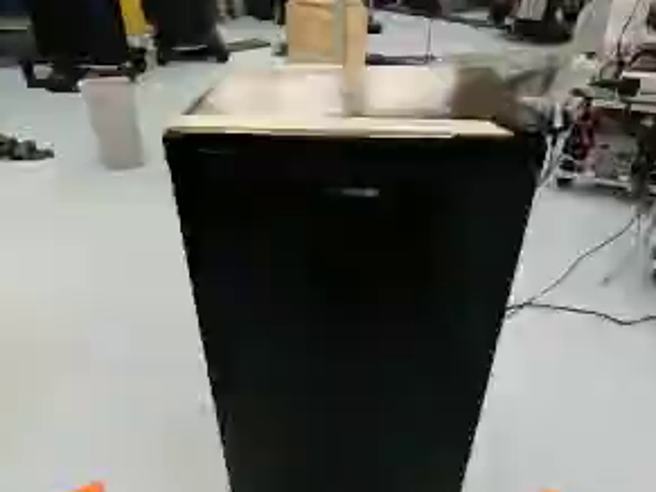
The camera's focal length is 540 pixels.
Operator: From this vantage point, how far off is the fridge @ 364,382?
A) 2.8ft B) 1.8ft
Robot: A
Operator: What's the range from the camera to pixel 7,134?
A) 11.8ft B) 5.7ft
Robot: A
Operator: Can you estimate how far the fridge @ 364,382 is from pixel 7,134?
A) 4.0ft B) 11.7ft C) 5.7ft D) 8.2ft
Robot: B
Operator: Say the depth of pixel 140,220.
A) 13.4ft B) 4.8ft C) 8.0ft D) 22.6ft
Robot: C
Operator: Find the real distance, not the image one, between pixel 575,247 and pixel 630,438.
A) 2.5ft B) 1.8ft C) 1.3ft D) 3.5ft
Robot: D
